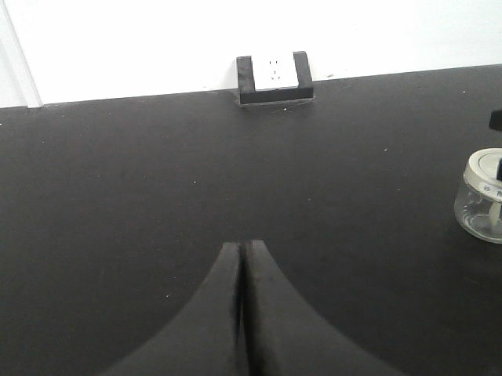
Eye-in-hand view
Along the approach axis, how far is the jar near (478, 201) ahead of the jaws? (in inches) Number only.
10.1
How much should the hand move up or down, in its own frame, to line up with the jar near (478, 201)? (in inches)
down 4.2
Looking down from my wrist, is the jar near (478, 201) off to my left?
no
